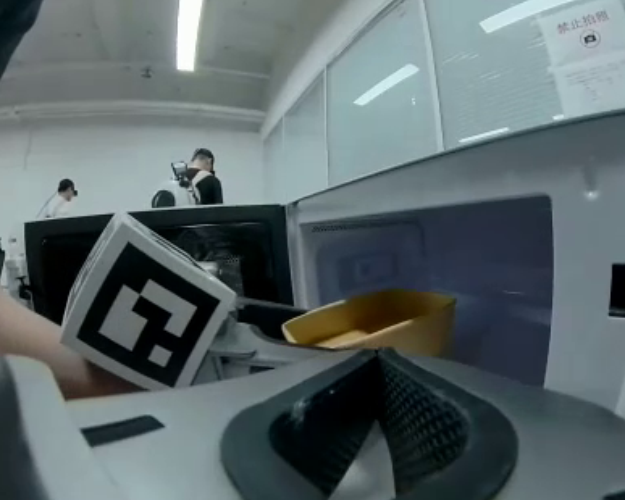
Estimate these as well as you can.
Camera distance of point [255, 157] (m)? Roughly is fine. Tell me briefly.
Roughly 3.7 m from the viewpoint.
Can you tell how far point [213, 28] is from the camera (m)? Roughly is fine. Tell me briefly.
Approximately 2.4 m.
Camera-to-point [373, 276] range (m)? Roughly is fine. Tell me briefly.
Around 0.4 m.
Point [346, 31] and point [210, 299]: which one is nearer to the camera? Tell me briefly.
Closer: point [210, 299]
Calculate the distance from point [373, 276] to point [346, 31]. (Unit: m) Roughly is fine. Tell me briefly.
Looks like 2.0 m.
